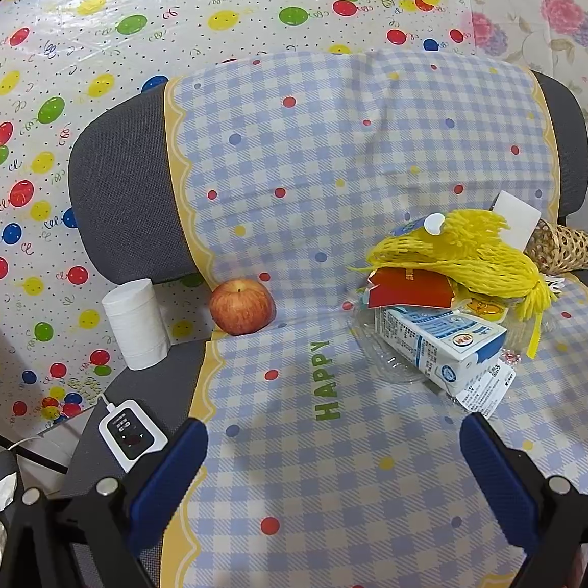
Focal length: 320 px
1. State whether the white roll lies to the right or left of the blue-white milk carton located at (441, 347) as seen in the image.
Left.
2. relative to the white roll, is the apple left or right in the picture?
Right.
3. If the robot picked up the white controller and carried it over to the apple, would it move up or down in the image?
Up.
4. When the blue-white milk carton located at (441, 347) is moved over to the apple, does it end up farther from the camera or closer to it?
Farther.
